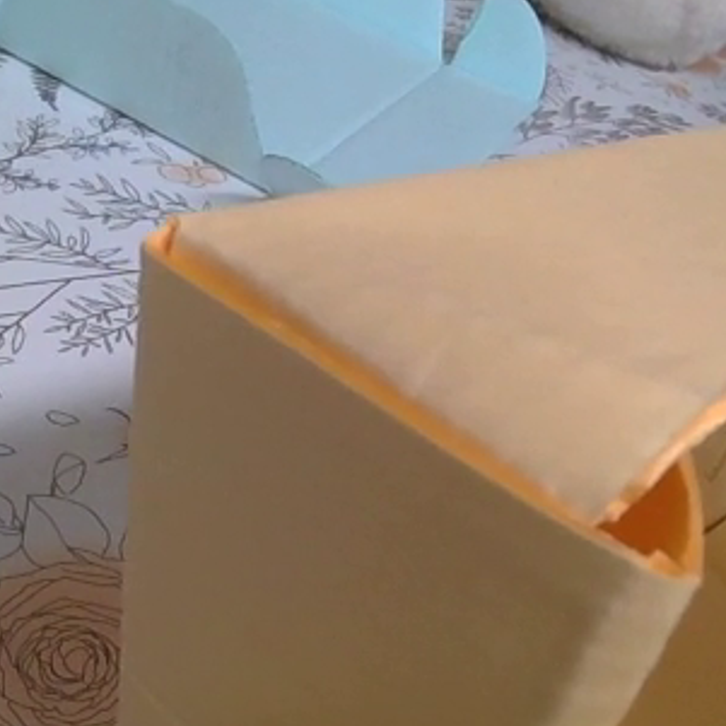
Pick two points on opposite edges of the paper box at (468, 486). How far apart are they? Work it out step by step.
True size ≈ 4.4 cm
Edges: (155, 239), (664, 641)
Size in the image = sqrt((664 - 155)^2 + (641 - 239)^2) = 649 px
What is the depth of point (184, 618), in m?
0.082
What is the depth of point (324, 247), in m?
0.066
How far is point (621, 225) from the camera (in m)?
0.076
